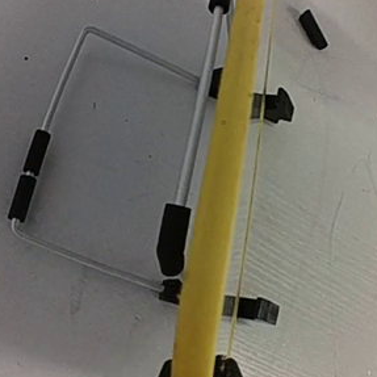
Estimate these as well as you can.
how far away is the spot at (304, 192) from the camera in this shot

341 millimeters

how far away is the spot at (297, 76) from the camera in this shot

381 millimeters

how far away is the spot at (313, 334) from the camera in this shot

306 millimeters

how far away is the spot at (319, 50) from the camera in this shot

406 millimeters

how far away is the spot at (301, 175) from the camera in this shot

345 millimeters

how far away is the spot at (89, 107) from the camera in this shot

291 millimeters

